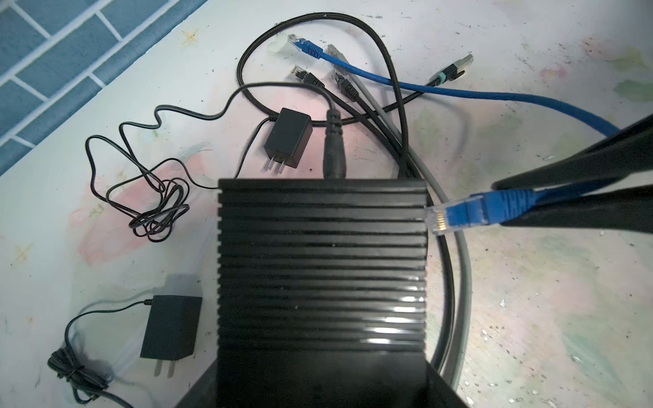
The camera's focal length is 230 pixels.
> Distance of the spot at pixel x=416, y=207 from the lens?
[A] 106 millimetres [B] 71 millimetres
[B]
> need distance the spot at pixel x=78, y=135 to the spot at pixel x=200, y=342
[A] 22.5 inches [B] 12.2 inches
[B]
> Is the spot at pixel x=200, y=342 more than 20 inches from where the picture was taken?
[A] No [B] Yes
[A]
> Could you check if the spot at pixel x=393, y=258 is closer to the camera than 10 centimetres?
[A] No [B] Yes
[B]
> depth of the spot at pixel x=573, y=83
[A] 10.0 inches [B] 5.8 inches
[A]
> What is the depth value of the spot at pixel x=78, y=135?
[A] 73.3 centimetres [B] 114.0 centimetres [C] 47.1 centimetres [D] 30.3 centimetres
[D]
